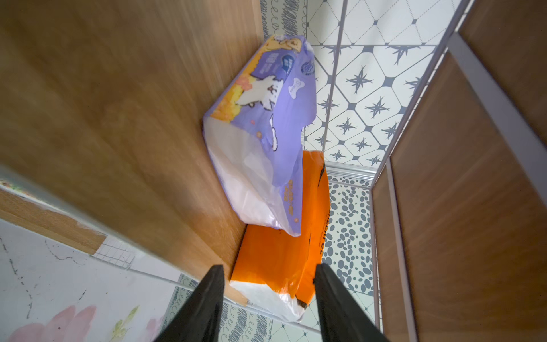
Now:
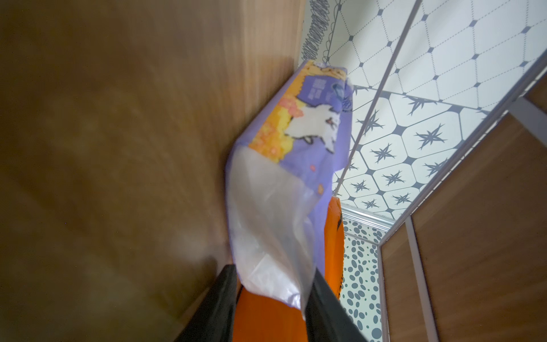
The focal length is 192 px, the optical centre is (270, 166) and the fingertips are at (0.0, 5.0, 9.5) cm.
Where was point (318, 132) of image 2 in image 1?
[259, 98]
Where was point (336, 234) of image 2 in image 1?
[319, 179]
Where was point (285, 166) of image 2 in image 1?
[234, 124]
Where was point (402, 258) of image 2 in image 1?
[384, 194]
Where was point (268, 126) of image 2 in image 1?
[224, 101]
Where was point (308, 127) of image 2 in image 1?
[253, 96]
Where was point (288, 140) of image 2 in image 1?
[237, 107]
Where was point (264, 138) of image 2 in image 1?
[221, 109]
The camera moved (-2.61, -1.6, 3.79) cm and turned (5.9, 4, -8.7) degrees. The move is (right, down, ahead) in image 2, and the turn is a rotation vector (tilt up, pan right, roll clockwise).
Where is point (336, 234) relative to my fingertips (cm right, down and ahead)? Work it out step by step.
Match in image 1: (319, 179)
Lens distortion: small
With the camera's turn undone = (319, 179) rotated by (-5.9, -4, 8.7) degrees = (302, 205)
Parallax in x = 302 - 336 = -34 px
Pixels from centre = 302 - 270 = 32 px
Depth = (focal length * move right - pixels from centre * move ahead) / parallax = (192 * (-2.61) - 32 * 3.79) / (-34) = (-501.12 - 121.28) / (-34) = -622.4 / (-34) = 18.3 cm
Right of the camera ≈ 6.4 cm
Down from the camera ≈ 6.0 cm
From the fingertips = (right, down, depth) - fingertips = (6.4, 6.0, 18.3) - (0.0, 5.0, 9.5) = (6.4, 1.0, 8.8) cm
Between the fingers? no
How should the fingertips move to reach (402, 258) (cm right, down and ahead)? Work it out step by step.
Match in image 1: (384, 194)
Lens distortion: small
With the camera's turn undone = (384, 194) rotated by (-5.9, -4, 8.7) degrees = (362, 229)
Parallax in x = 362 - 402 = -40 px
Pixels from centre = 362 - 270 = 92 px
Depth = (focal length * move right - pixels from centre * move ahead) / parallax = (192 * (-2.61) - 92 * 3.79) / (-40) = (-501.12 - 348.68) / (-40) = -849.8 / (-40) = 21.2 cm
Right of the camera ≈ 14.7 cm
Down from the camera ≈ 9.5 cm
From the fingertips = (right, down, depth) - fingertips = (14.7, 9.5, 21.2) - (0.0, 5.0, 9.5) = (14.7, 4.5, 11.7) cm
Between the fingers? no
